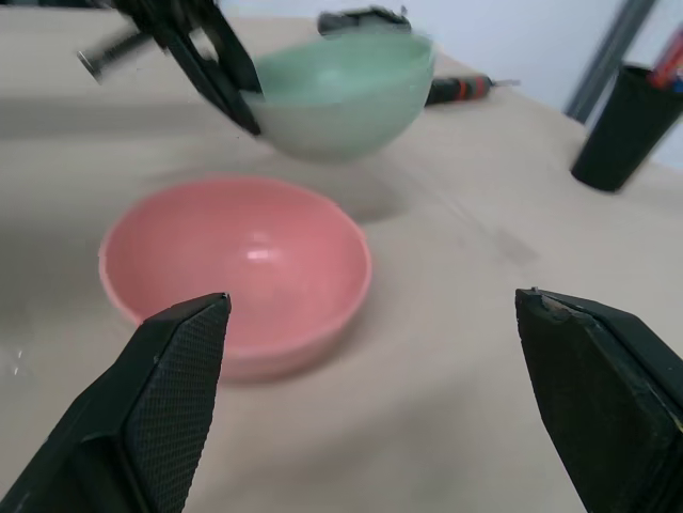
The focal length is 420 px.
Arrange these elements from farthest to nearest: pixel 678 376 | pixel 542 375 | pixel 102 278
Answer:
pixel 102 278
pixel 542 375
pixel 678 376

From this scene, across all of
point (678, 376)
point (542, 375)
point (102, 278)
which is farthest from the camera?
point (102, 278)

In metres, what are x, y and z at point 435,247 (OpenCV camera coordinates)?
(0.080, -0.007, 0.338)

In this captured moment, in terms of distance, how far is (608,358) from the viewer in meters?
0.066

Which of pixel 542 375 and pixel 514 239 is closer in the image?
pixel 542 375

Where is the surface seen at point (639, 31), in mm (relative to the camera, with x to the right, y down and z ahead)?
(579, -428, 794)

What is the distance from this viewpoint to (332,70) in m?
0.348

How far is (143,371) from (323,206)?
0.214m

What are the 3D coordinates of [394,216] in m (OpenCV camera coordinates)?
(0.050, -0.034, 0.359)

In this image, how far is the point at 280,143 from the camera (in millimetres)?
284

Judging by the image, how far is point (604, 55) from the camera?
84.3cm

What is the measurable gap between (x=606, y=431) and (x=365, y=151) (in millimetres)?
243

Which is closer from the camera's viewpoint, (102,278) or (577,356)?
(577,356)

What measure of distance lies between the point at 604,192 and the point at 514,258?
212 mm

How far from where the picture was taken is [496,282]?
319 mm

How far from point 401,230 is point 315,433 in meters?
0.187

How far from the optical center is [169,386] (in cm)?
6.8

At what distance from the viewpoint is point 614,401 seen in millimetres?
64

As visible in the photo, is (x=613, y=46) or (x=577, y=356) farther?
(x=613, y=46)

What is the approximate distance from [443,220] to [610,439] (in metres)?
0.314

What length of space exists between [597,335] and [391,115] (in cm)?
22.5

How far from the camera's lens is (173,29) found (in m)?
0.248

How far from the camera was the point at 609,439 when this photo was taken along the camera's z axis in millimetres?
65
